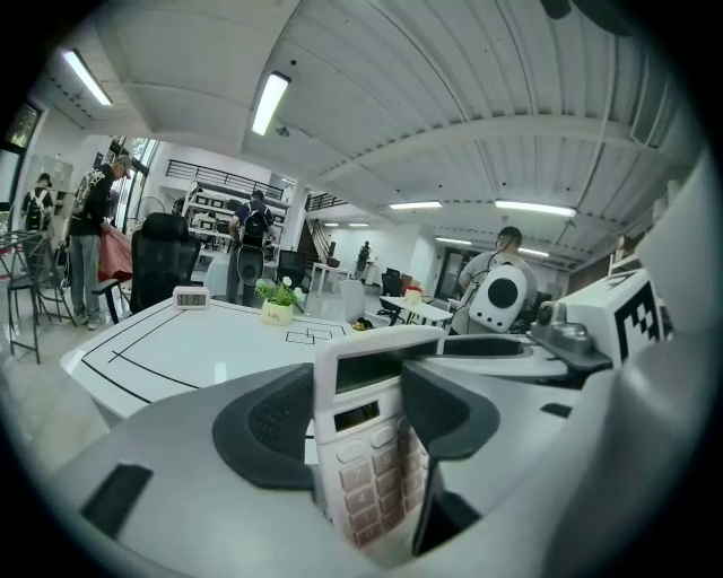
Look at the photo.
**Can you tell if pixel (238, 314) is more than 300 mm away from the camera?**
yes

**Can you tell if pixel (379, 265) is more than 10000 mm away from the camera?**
no

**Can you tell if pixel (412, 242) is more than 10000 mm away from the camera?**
no

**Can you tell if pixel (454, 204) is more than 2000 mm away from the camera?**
yes

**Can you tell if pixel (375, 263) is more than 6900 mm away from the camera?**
no

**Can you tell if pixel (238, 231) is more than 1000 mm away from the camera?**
yes

